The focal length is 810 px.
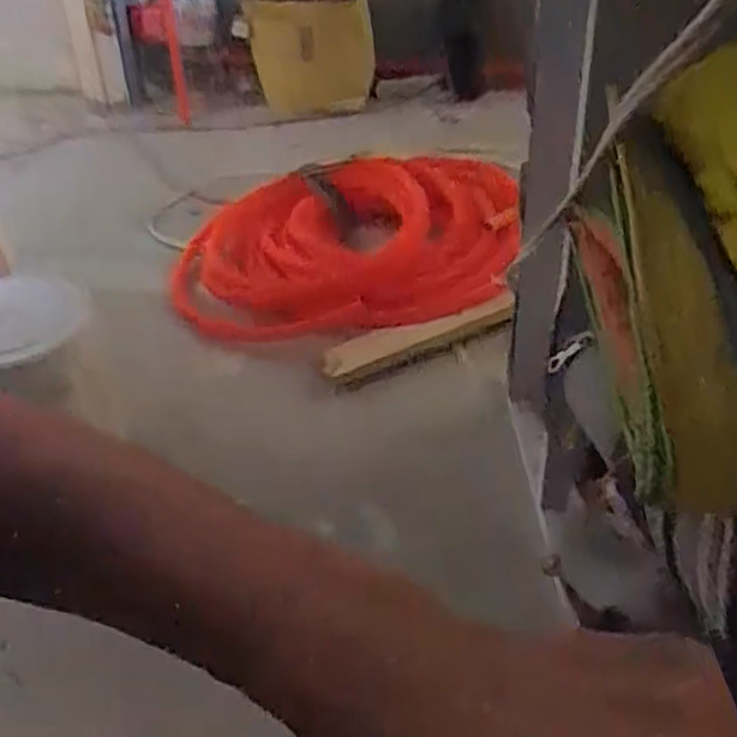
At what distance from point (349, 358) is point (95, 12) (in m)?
0.96

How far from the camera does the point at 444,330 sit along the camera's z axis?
1.03 meters

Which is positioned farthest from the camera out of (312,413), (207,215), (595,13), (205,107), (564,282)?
(205,107)

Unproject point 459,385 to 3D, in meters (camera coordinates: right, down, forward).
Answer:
(0.113, 0.022, 1.011)

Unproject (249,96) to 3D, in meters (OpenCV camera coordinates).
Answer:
(-0.239, -0.545, 1.619)

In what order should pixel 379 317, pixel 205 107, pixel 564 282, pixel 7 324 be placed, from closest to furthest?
pixel 564 282
pixel 7 324
pixel 379 317
pixel 205 107

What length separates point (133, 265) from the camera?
1.26 metres

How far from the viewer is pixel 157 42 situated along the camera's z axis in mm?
1515

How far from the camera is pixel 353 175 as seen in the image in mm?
1157

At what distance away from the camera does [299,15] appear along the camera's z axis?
1.33 metres

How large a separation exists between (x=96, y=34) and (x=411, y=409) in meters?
1.08

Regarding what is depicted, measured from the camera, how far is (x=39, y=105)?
1797 mm

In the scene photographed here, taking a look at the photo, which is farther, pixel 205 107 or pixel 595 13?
pixel 205 107

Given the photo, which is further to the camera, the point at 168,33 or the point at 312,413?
the point at 168,33

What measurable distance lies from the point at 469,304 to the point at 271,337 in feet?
0.87

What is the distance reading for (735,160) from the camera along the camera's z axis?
438mm

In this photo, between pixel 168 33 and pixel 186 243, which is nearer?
pixel 186 243

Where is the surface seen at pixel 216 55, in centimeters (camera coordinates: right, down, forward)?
(-29.0, -59.8, 154.5)

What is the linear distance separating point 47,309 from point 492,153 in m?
1.01

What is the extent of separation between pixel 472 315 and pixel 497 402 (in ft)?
0.39

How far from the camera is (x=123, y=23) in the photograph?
151.5cm

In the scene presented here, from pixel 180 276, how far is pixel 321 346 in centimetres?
40.7

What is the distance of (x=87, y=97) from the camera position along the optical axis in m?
1.73
